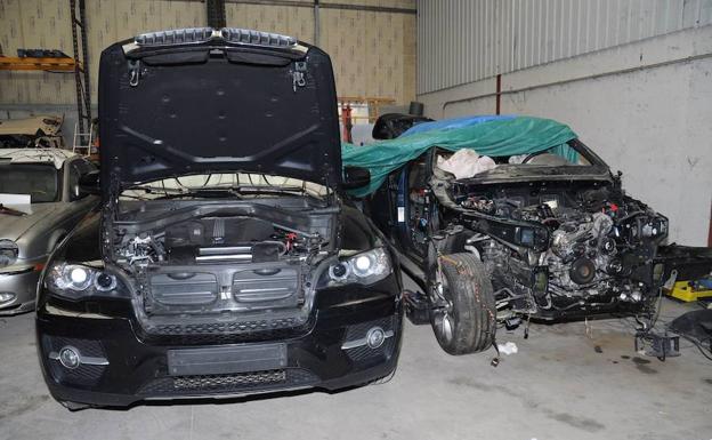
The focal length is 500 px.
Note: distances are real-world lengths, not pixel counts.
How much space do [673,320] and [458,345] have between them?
6.49 feet

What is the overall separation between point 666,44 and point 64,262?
6.00 metres

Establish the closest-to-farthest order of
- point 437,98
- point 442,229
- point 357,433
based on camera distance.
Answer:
point 357,433
point 442,229
point 437,98

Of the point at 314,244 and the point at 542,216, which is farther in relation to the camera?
the point at 542,216

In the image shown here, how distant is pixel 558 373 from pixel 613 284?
2.51 ft

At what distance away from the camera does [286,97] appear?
3.25m

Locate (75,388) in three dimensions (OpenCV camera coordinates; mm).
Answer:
(-1279, 766, 2264)

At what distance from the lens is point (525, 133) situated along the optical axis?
487cm

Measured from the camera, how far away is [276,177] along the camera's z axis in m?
3.41

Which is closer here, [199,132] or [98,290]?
[98,290]

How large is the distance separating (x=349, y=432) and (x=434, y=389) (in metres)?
0.71

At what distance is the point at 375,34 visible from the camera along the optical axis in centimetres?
1346

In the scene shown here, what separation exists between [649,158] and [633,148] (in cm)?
29

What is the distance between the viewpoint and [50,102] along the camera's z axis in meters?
12.1

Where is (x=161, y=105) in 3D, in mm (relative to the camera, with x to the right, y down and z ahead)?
(-1236, -725, 3150)

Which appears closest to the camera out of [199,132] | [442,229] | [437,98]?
[199,132]

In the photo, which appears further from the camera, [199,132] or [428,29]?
[428,29]

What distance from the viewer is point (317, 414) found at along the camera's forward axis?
280 centimetres

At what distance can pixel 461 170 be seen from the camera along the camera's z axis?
4.15 metres

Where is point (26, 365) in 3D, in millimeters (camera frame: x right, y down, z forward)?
(-2268, 998, 3416)

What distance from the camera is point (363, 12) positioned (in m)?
13.3

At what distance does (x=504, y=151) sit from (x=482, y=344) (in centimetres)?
212

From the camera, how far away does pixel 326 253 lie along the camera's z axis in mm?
2570
